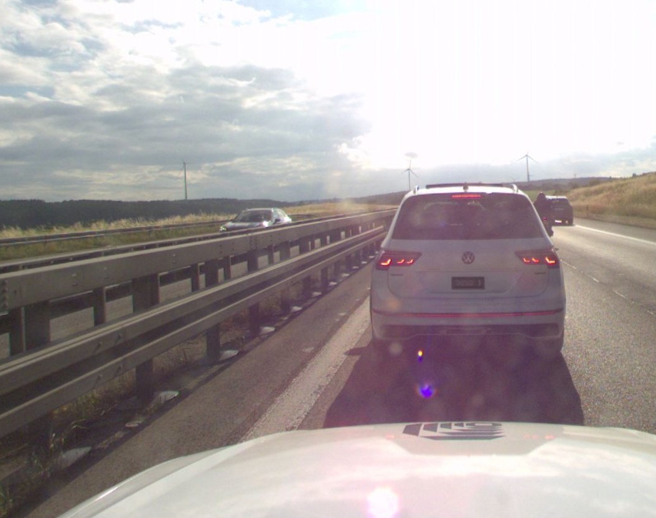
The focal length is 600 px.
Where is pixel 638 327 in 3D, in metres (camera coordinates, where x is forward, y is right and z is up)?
(6.52, 3.59, -0.81)

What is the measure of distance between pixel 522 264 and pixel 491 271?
0.29m

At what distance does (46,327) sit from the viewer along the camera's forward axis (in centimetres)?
423

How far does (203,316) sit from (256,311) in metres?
2.61

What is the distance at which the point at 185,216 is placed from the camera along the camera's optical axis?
41.3 m

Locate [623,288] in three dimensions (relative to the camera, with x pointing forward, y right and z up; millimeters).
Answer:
(9147, 4797, -507)

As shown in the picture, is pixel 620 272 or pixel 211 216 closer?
pixel 620 272

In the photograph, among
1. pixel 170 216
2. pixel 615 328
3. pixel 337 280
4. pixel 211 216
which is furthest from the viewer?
pixel 211 216

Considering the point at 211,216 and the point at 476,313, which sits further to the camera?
the point at 211,216

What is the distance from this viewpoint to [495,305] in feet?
16.9

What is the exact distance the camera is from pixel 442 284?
17.1 feet

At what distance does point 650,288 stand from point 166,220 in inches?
1222

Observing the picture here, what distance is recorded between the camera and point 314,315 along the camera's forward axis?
27.5 feet

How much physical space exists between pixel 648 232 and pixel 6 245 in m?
24.7

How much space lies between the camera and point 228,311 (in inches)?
233

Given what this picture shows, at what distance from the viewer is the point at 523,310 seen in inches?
193

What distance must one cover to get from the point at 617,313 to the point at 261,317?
4.86 metres

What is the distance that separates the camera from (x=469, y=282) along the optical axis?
508 centimetres

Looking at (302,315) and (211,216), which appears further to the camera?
(211,216)

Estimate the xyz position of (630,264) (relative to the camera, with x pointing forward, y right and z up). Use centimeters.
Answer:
(1228, 662, -18)

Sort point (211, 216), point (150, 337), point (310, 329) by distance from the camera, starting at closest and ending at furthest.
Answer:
point (150, 337) → point (310, 329) → point (211, 216)

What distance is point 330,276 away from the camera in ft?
45.3

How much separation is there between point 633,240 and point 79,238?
2276 cm
